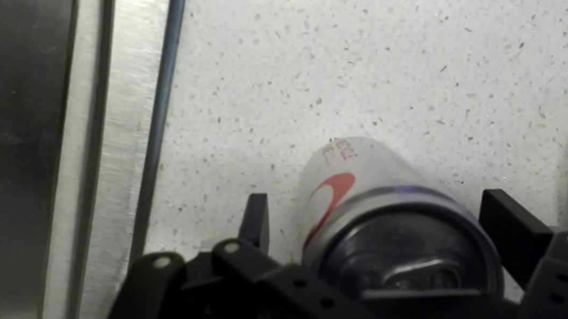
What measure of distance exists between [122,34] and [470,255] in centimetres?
17.8

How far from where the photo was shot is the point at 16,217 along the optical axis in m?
0.357

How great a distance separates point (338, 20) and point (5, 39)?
11.06 inches

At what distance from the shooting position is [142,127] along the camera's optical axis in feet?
0.660

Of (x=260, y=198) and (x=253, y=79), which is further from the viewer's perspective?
(x=253, y=79)

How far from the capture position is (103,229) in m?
0.213

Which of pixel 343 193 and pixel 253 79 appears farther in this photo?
pixel 253 79

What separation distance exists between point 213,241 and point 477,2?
7.17 inches

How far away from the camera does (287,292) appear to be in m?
0.086

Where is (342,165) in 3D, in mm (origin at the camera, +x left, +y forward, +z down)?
(-24, 160, 3)

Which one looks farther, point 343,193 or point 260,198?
point 260,198

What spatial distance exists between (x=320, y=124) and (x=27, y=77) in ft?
0.864

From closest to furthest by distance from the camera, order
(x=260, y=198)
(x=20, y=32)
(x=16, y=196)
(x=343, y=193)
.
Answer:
(x=343, y=193) < (x=260, y=198) < (x=20, y=32) < (x=16, y=196)

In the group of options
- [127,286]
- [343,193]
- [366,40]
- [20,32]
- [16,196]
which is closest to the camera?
[127,286]

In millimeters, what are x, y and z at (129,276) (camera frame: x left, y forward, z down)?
(39, 102, 30)

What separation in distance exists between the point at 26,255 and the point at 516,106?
40.6 cm

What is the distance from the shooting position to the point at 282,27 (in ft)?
0.634

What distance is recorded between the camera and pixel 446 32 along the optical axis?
0.192 m

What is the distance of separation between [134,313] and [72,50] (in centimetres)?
16.0

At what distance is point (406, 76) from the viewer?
197mm

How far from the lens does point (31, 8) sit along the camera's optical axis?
31.7 cm

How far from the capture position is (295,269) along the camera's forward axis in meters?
0.094

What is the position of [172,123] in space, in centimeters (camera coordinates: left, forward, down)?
(5.7, 20.4, -1.8)
